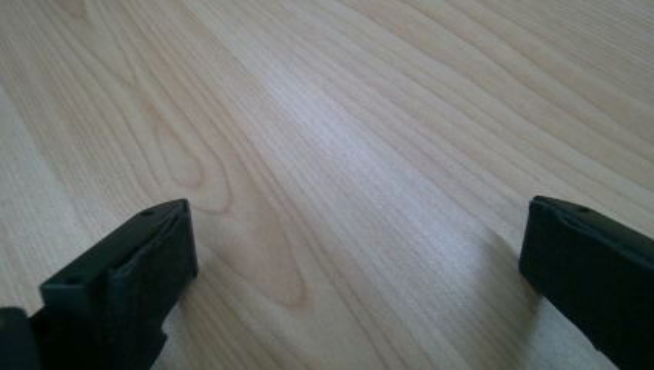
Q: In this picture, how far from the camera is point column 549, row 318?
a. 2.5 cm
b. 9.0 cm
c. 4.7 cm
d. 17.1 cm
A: b.
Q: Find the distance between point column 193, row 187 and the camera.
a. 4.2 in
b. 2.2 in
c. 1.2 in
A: a.
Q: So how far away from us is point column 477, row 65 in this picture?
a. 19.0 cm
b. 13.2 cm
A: b.
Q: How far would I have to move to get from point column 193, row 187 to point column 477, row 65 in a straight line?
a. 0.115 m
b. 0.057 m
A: a.
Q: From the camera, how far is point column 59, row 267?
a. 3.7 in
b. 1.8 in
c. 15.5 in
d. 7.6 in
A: a.
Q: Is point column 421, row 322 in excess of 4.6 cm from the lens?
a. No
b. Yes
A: b.
